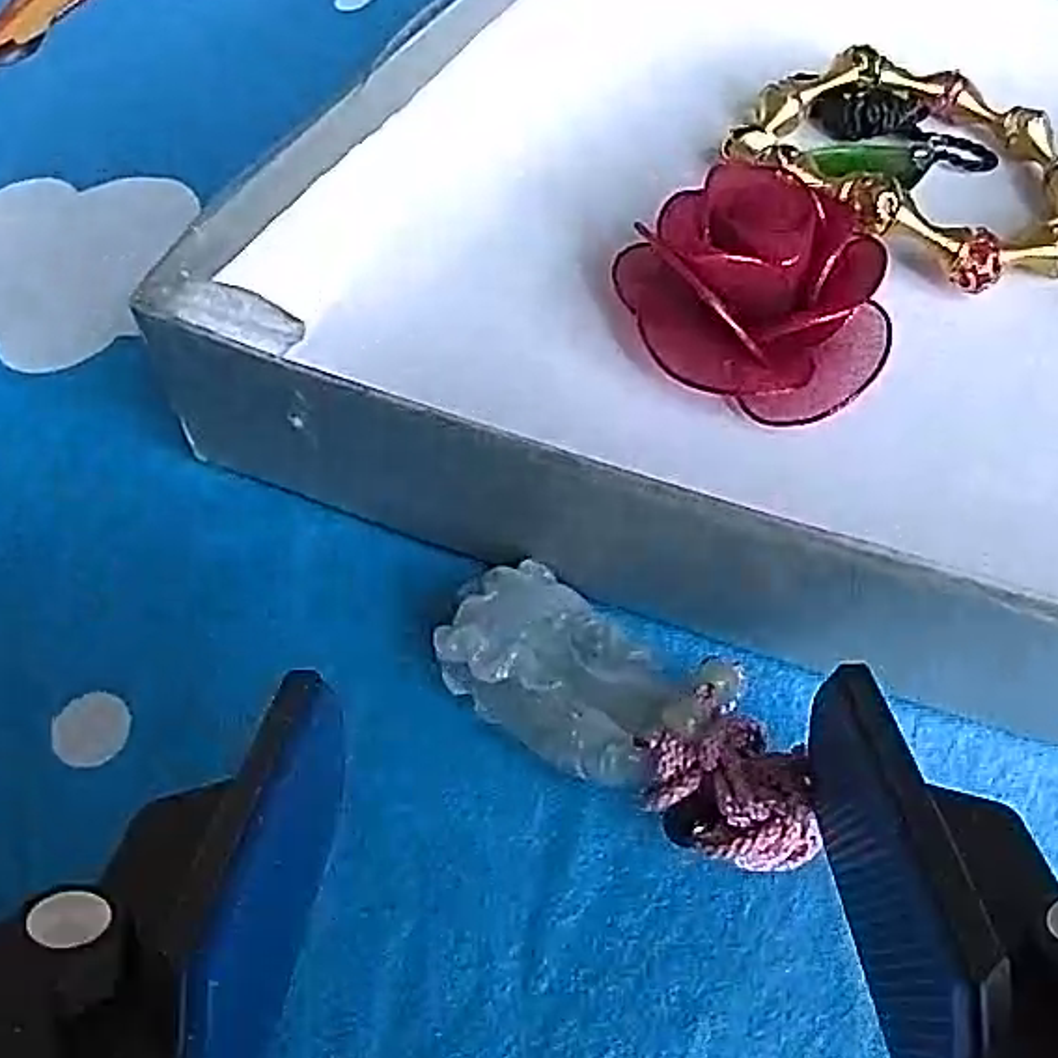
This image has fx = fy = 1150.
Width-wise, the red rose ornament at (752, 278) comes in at 42 millimetres.
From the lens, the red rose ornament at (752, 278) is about 164 millimetres away.
